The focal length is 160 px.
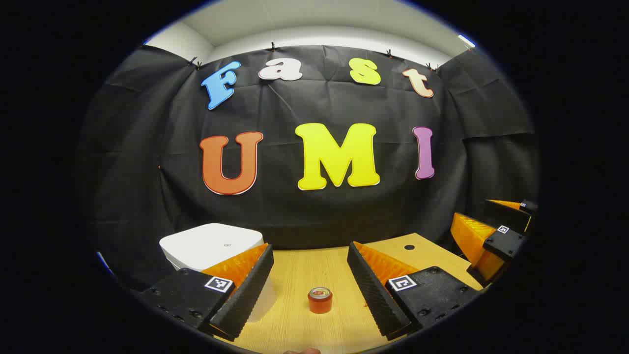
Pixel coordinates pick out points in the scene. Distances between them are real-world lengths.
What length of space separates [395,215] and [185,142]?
1060mm

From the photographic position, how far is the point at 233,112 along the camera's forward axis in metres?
0.59

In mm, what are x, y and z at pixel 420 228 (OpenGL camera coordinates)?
(549, -285, -638)

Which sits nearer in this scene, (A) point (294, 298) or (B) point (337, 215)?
(A) point (294, 298)

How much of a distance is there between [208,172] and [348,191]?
0.59 meters

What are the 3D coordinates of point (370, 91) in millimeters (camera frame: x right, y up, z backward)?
(277, 496, -629)

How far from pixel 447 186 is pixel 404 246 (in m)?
0.41

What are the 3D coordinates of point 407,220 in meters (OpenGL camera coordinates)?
(0.441, -0.216, -0.632)

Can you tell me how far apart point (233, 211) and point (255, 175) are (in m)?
0.20

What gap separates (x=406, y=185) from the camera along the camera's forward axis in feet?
2.02

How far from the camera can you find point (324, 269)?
1.742ft

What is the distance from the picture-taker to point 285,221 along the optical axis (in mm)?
594

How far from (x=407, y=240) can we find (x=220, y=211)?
2.921ft

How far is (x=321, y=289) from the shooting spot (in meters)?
0.31

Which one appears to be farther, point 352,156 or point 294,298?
point 352,156

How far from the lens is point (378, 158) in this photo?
0.61 m

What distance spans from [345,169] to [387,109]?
412 millimetres

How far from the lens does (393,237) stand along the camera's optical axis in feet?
2.12

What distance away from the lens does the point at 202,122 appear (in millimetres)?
574

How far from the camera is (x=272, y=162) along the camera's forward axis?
0.59 m
